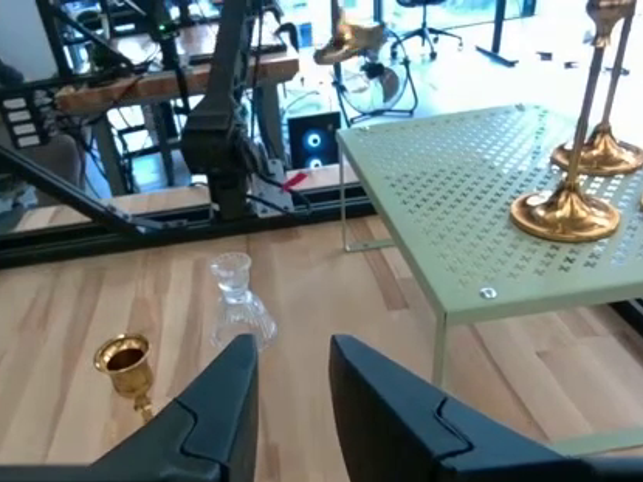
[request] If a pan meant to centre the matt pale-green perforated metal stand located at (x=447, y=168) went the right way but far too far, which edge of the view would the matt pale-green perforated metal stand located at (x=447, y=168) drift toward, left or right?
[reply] left
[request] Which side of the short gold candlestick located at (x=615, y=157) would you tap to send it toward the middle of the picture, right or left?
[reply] right
